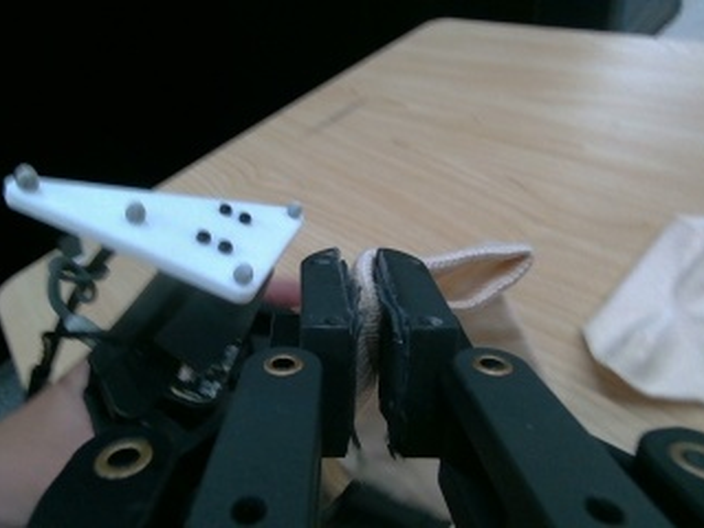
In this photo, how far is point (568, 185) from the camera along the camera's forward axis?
340mm

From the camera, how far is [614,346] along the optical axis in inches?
9.56

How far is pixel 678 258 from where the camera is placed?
27.2 centimetres

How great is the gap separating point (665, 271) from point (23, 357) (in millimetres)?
424

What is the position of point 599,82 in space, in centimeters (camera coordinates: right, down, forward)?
(21.3, -15.7, 42.6)

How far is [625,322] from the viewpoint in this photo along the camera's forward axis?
0.250 meters

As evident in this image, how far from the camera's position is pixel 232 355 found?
6.92 inches

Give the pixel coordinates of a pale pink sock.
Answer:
(471,271)

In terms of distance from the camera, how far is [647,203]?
312 mm

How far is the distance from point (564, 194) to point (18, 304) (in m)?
0.438

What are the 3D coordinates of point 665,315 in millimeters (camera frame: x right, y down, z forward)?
(156, 26, 249)

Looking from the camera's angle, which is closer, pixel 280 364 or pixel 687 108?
pixel 280 364

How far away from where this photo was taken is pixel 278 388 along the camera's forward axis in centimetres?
6.2

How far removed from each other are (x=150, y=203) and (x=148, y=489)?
0.117 meters

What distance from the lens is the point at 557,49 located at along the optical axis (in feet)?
1.597

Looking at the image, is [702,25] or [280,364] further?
[702,25]

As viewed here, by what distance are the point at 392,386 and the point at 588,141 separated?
357 millimetres

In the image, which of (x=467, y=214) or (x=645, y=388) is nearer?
(x=645, y=388)
